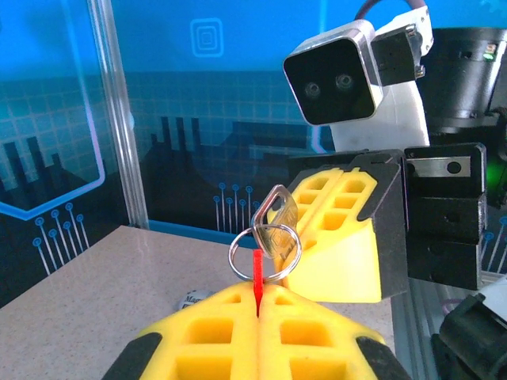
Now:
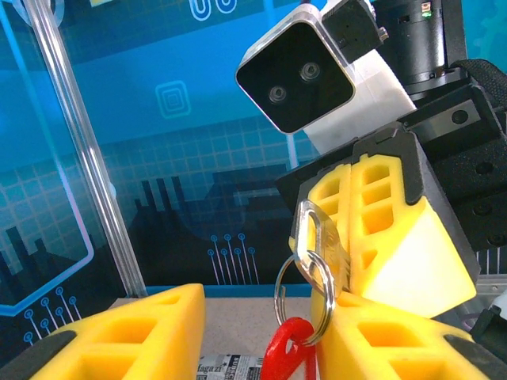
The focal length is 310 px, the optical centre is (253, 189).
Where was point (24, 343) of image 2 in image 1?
[34, 247]
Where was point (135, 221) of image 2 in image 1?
[148, 155]
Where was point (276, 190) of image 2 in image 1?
[292, 150]
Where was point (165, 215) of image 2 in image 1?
[179, 155]
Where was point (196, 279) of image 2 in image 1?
[198, 222]
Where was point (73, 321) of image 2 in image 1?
[78, 236]
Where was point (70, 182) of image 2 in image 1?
[91, 104]
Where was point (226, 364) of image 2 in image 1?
hidden
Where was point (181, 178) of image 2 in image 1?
[201, 121]
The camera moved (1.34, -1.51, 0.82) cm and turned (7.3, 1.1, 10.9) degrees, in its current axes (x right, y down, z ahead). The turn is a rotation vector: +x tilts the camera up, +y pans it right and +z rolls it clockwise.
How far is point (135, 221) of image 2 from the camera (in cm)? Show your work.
Same point in image 1: (148, 155)
Lens distortion: small
Without the rotation = (148, 155) rotated by (-7.3, -1.1, -10.9) degrees = (141, 215)
Parallax in x = 141 − 135 = 6 px, too small to triangulate
Depth ≈ 81.8 cm
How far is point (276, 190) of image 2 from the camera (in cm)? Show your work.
Same point in image 1: (292, 150)
Lens distortion: small
Without the rotation = (292, 150) rotated by (-7.3, -1.1, -10.9) degrees = (281, 183)
Parallax in y = 183 − 190 = -7 px, too small to triangulate
Depth ≈ 69.2 cm
